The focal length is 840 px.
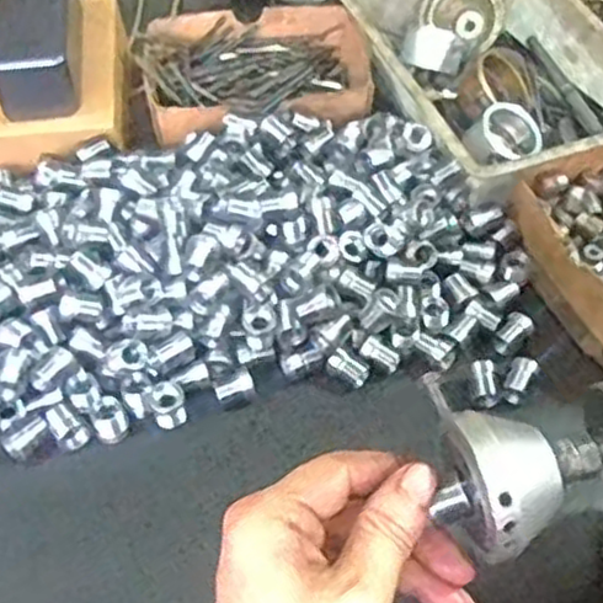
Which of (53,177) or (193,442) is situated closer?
(193,442)

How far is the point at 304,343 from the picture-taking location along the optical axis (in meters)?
0.52

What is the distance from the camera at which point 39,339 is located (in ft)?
1.66

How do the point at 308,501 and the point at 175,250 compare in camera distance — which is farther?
the point at 175,250

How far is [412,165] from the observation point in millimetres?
597

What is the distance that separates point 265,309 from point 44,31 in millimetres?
256

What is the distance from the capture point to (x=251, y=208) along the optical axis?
1.685 feet

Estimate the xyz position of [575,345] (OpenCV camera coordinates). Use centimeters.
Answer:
(17.8, 2.8, 54.3)

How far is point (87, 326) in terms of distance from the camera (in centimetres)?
51.1

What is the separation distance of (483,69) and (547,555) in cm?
36.7

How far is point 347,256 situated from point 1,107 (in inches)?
10.49

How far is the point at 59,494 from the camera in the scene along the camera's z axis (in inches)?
19.03

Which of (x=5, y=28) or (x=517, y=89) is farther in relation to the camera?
(x=517, y=89)

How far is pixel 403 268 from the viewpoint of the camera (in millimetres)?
540

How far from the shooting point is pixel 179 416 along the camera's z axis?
511 mm

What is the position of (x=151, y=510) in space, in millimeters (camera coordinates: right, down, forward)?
(-85, 119, 483)

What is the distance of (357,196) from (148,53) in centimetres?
22.1

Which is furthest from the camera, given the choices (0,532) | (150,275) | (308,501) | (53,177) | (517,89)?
(517,89)

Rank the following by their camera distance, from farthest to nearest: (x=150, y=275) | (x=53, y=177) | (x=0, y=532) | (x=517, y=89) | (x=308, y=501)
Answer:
(x=517, y=89)
(x=53, y=177)
(x=150, y=275)
(x=0, y=532)
(x=308, y=501)

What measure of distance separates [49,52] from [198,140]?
114 mm

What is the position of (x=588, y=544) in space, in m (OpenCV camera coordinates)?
(0.152, 0.128, 0.441)

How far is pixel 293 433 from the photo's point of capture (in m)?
0.51

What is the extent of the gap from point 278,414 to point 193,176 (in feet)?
0.54
